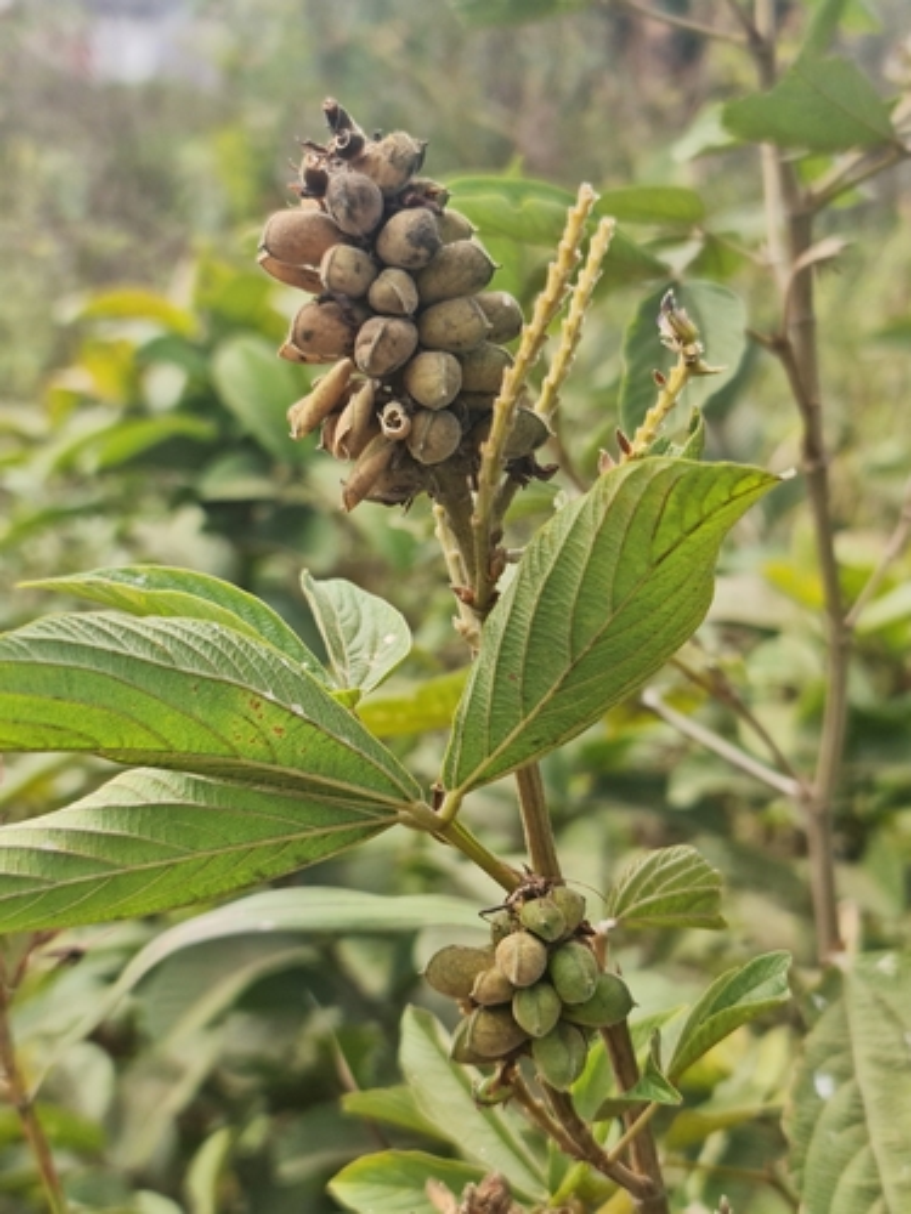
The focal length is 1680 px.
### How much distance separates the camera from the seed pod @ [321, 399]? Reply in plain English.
The depth is 26 cm.

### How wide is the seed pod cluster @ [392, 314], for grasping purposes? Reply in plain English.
That'd be about 3 cm.

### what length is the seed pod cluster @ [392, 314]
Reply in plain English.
It comes to about 6 cm.

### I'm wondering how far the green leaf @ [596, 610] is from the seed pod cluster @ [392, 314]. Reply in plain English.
I get 5 cm.

